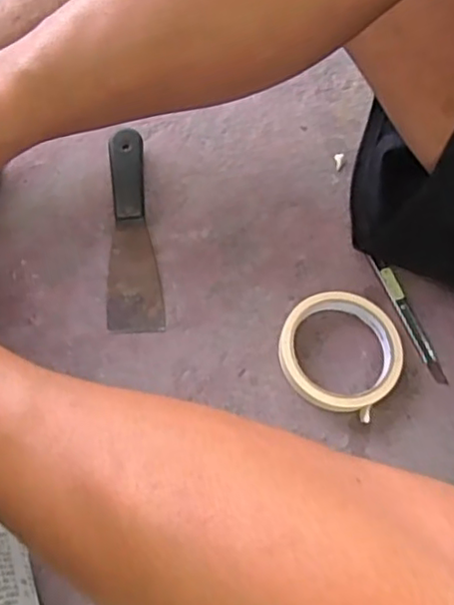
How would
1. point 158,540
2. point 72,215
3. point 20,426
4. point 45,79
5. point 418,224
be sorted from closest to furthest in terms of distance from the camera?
point 158,540 < point 20,426 < point 45,79 < point 418,224 < point 72,215

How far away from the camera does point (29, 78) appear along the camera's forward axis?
267 mm

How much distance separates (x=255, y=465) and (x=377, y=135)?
18.77 inches

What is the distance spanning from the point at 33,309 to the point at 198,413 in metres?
0.341

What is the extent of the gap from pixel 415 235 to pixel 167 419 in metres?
0.354

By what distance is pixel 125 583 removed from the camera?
19.7 centimetres

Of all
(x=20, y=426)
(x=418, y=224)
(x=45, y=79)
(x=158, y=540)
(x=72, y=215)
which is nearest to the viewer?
(x=158, y=540)

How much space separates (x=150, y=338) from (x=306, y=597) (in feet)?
1.207

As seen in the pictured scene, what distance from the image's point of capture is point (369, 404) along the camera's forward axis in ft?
1.674

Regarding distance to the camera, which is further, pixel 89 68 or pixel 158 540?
pixel 89 68

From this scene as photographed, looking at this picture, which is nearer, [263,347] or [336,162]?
[263,347]

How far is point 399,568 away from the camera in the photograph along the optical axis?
0.179 m

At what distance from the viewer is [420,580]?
0.177 meters

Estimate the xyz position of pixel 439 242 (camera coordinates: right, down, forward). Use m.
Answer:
(0.162, -0.051, 0.514)

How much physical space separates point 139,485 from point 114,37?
19.2 centimetres

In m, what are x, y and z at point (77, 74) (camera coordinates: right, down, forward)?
(-0.070, -0.107, 0.270)

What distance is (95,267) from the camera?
0.546 meters

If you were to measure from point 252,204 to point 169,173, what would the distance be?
8.7 centimetres

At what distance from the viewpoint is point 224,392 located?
1.685ft

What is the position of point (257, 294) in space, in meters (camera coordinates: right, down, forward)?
(0.024, -0.010, 0.556)

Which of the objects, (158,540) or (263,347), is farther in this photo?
(263,347)

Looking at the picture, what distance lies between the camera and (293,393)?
52.5 cm

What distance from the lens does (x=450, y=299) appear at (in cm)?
56.2
